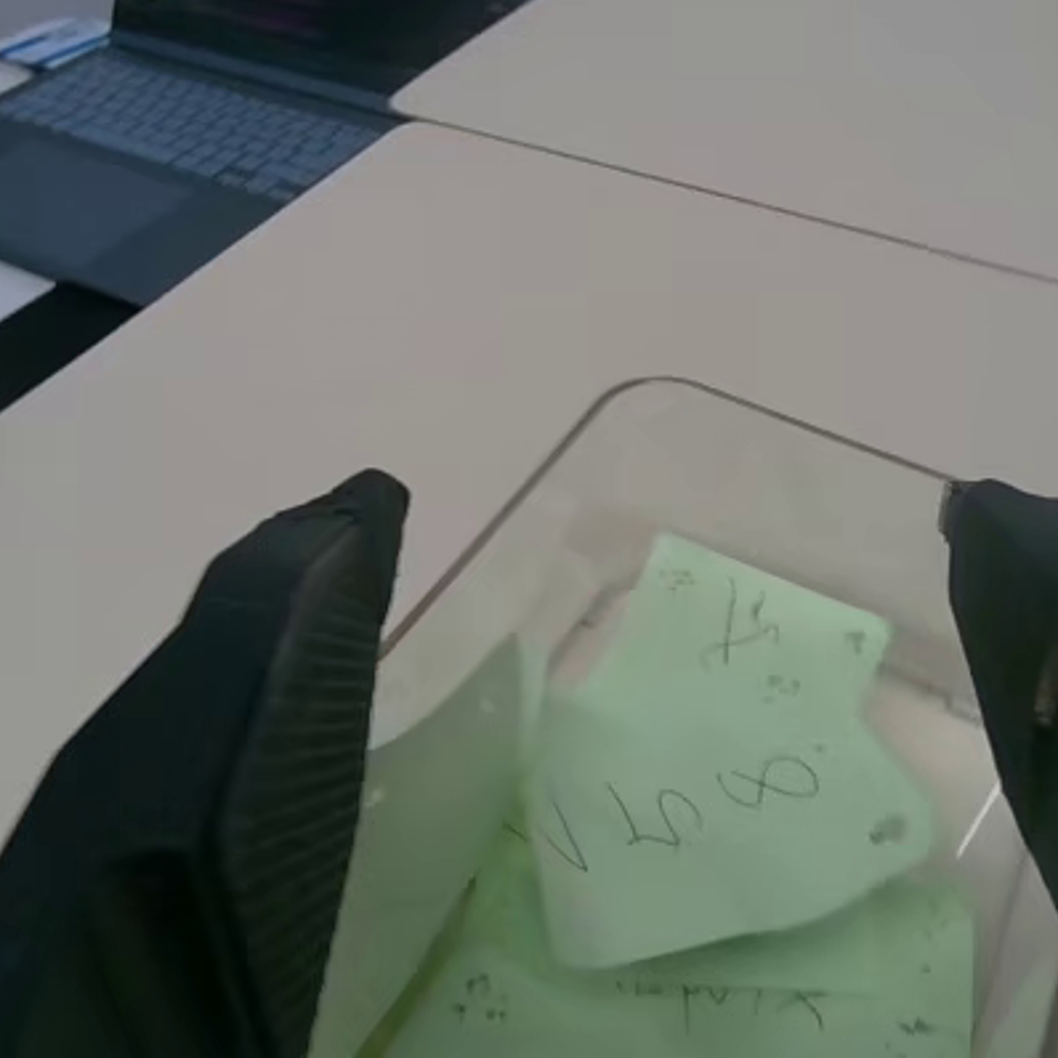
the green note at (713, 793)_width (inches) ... 2.6
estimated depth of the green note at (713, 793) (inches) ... 7.6
